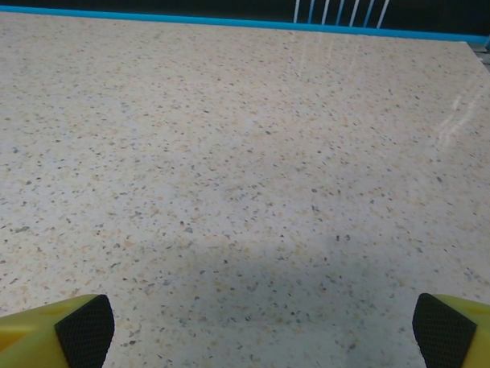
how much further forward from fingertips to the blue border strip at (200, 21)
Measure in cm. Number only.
36.4

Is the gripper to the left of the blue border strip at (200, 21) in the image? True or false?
false

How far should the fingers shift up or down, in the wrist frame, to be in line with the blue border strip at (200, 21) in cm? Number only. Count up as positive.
9.2

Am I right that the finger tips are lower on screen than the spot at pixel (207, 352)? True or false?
false

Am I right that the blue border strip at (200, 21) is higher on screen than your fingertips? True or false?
true

